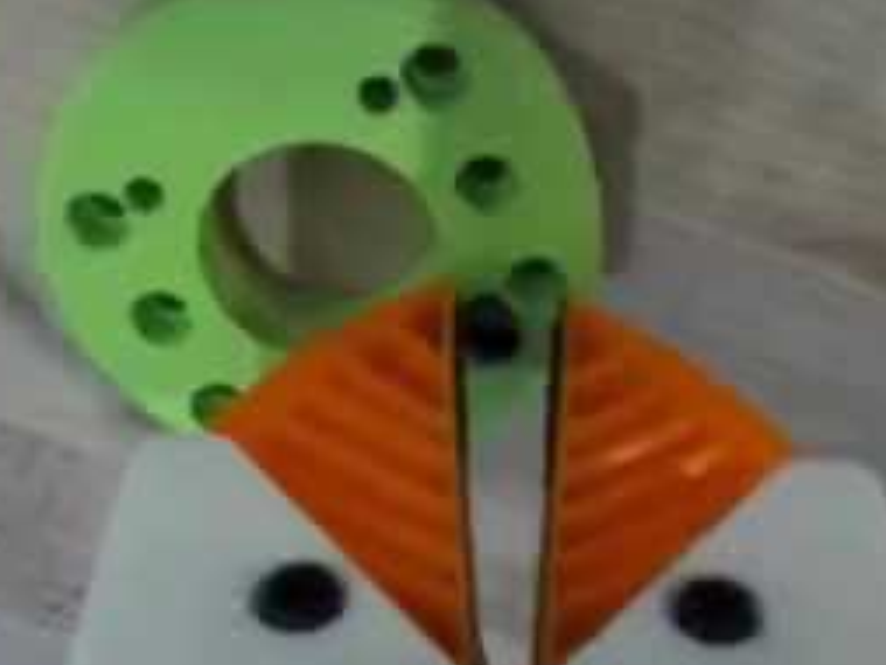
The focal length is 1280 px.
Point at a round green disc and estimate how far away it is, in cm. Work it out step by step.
Location: (320, 43)
Edge pixels: (38, 190), (595, 177)
Apparent size = sqrt((595 - 38)^2 + (190 - 177)^2) = 557 px
True size ≈ 8.5 cm
Distance from the camera = focal length * true size / apparent size = 1280 * 8.5 / 557 = 19.5 cm
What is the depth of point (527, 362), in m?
0.194
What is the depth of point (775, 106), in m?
0.211
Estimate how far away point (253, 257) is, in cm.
21.9
